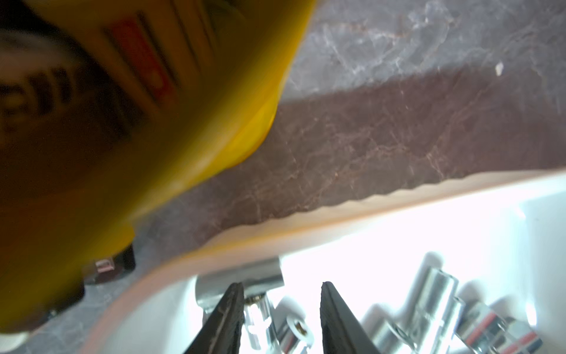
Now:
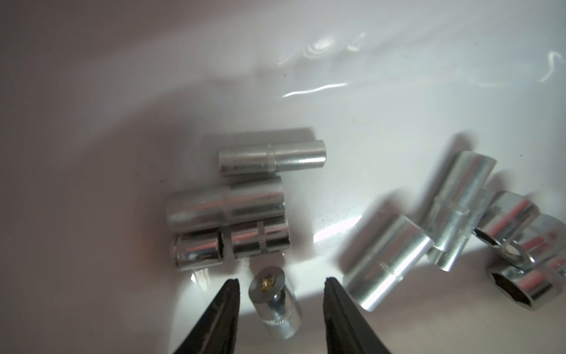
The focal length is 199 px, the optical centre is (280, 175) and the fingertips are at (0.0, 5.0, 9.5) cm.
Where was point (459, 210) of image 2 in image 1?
[433, 320]
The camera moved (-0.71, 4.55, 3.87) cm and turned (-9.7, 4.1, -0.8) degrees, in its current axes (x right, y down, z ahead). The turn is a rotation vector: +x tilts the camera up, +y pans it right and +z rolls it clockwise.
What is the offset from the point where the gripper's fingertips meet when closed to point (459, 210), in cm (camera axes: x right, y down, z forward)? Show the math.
In image 1: (433, 320)
Lens distortion: small
Corrected for the turn = (433, 320) rotated by (9.7, -4.1, 0.8) degrees = (397, 270)
Parallax in x = 397 − 459 = -62 px
Pixels from centre = 397 − 280 = 117 px
Depth = (focal length × move right − pixels from centre × move ahead) ÷ parallax = (199 × (-0.71) − 117 × 3.87) ÷ (-62) = (-141.29 − 452.79) ÷ (-62) = -594.08 ÷ (-62) = 9.6 cm
Right of the camera = (x − centre x) × depth ÷ focal length = (459 − 280) × 9.6 ÷ 199 = 8.6 cm
Down from the camera = (y − centre y) × depth ÷ focal length = (210 − 175) × 9.6 ÷ 199 = 1.7 cm
From the fingertips = (right, down, depth) − fingertips = (8.6, 1.7, 9.6) − (0.0, 5.0, 9.5) = (8.6, -3.3, 0.1) cm
Between the fingers? no
